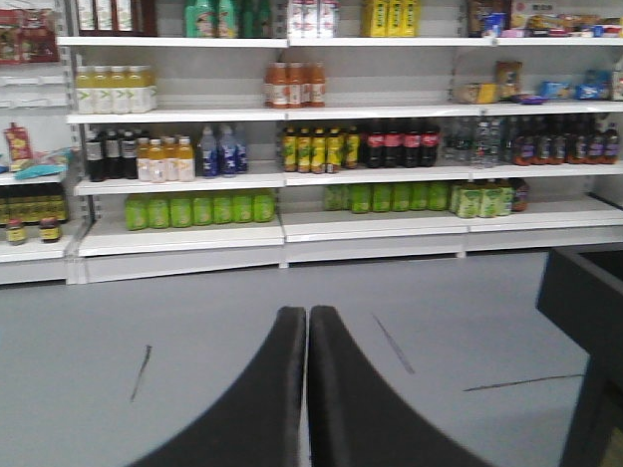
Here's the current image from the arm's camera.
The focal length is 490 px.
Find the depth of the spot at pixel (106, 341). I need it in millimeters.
Close to 1753 millimeters.
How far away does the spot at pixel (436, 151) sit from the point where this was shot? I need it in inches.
Estimated at 94.4 inches.
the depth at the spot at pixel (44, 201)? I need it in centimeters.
Estimated at 210.4 centimeters.
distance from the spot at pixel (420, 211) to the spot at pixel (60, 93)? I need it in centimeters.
Roughly 180.2 centimeters in a straight line.
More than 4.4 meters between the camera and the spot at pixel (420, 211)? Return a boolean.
false
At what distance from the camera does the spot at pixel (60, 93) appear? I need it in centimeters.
220.4 centimeters or so.
